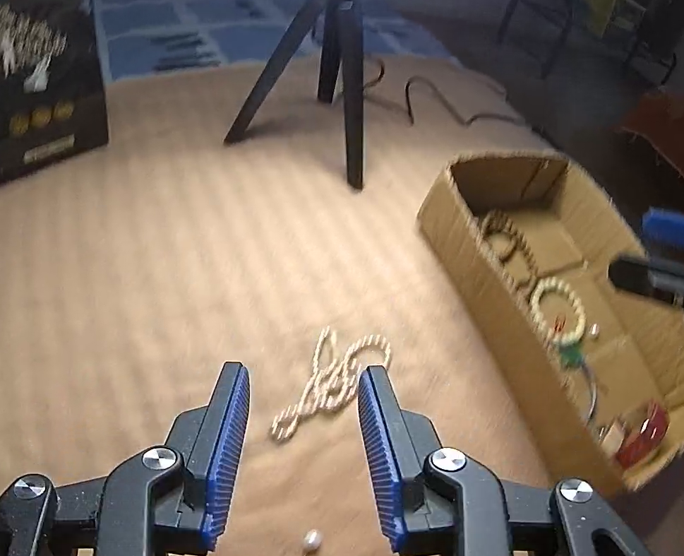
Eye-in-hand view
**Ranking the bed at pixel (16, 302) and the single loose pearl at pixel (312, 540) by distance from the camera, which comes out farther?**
bed

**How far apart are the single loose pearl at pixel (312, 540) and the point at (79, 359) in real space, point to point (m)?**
0.171

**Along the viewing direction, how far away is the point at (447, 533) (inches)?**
2.7

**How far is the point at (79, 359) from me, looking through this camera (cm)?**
22.5

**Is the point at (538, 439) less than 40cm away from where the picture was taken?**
Yes.

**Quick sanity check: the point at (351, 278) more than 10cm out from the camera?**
Yes.

